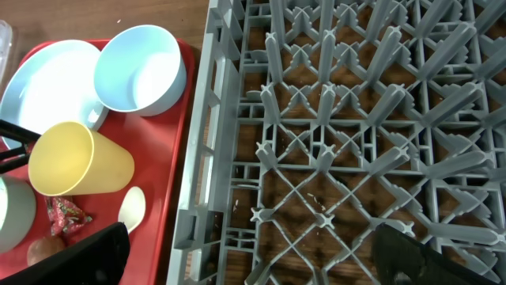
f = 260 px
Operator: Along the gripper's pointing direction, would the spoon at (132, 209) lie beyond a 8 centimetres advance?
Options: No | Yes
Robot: Yes
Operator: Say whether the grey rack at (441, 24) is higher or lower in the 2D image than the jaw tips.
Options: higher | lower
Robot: higher
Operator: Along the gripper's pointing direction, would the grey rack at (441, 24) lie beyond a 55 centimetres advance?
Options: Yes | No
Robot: No
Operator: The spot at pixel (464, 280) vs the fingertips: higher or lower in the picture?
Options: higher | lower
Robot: lower
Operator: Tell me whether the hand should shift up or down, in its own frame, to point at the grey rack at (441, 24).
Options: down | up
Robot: up
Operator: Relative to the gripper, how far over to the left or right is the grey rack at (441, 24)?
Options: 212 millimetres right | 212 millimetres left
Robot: 212 millimetres right
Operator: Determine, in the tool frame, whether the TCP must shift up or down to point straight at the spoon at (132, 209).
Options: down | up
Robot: down
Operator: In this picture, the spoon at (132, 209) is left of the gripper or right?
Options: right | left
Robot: left
